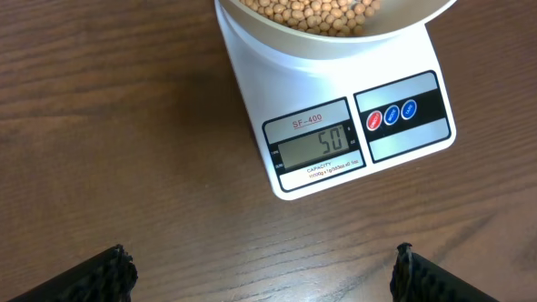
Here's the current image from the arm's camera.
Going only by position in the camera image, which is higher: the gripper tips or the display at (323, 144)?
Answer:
the display at (323, 144)
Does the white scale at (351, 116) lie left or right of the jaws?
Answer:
right
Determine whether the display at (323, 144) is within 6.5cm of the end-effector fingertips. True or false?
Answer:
false
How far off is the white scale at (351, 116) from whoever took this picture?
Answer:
22.2cm
